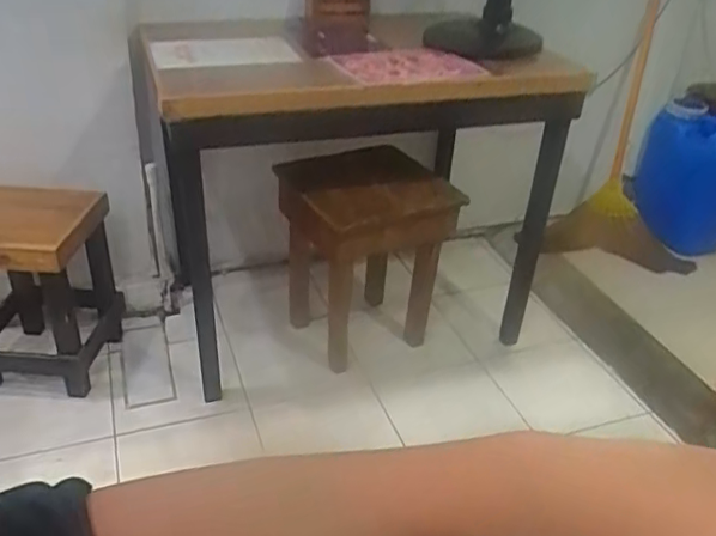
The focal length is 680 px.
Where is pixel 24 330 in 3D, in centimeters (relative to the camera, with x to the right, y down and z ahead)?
(-81.4, 15.3, 166.3)

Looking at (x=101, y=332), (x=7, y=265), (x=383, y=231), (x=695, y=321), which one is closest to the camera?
(x=7, y=265)

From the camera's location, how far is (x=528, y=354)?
1742mm

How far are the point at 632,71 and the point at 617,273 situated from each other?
60.3cm

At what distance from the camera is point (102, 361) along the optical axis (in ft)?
5.19

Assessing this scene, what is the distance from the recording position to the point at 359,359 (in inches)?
68.25

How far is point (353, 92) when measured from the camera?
1.26 m

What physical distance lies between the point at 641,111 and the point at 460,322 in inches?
34.63

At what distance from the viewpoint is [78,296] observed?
169.6cm

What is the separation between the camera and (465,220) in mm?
2154

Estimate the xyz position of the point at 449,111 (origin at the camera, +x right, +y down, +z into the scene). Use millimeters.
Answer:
(190, -325, 1416)

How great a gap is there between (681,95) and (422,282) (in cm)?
105.6

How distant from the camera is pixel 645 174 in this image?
2159mm

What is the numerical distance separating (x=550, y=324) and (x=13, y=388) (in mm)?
1289

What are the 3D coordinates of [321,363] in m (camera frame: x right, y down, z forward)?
(-0.094, 0.245, 1.756)

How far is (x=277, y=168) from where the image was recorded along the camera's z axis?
171.0cm

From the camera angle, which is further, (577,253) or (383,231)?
(577,253)

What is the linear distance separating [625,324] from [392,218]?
74.7 cm

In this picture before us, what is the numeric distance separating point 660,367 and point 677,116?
0.81 meters

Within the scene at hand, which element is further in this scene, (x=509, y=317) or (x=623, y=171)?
(x=623, y=171)

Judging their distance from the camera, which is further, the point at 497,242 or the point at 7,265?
the point at 497,242

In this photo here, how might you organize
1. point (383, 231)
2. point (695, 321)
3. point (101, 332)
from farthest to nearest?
point (695, 321) → point (101, 332) → point (383, 231)

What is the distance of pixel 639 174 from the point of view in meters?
2.19
